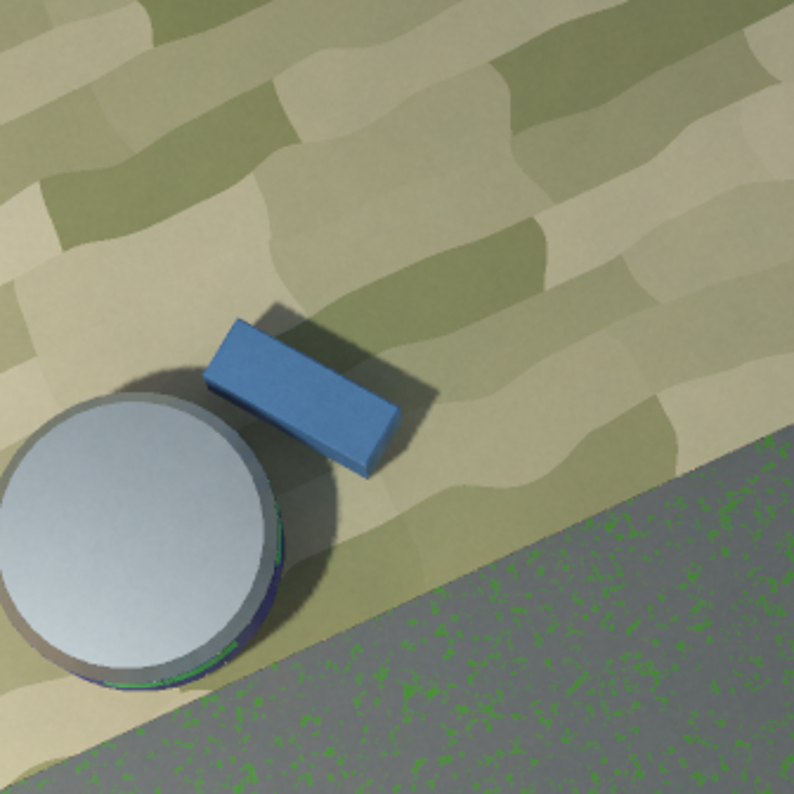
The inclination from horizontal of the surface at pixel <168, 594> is 0 degrees.
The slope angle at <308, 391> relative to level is 0 degrees.
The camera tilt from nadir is 13 degrees.
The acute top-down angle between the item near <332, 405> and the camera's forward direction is 58 degrees.
